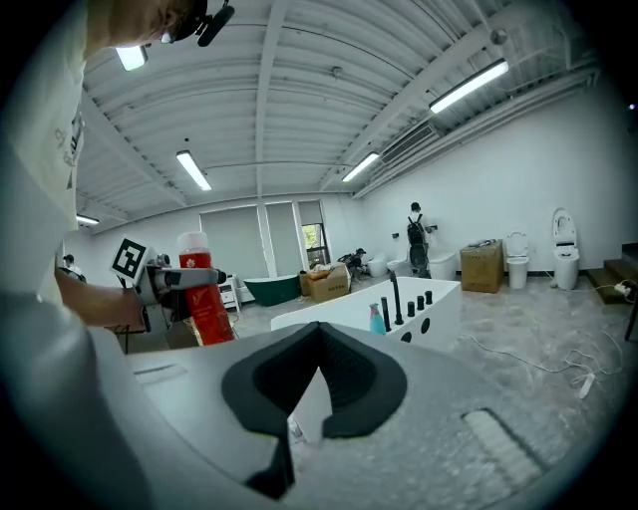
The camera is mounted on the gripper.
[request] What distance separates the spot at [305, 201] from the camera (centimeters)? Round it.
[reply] about 415 cm
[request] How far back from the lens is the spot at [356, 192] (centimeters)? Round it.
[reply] about 444 cm
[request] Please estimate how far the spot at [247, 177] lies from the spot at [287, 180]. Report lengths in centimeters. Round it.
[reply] about 95 cm
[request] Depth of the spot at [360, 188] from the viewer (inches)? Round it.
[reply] about 170 in
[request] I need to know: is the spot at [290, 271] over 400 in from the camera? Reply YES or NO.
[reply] NO
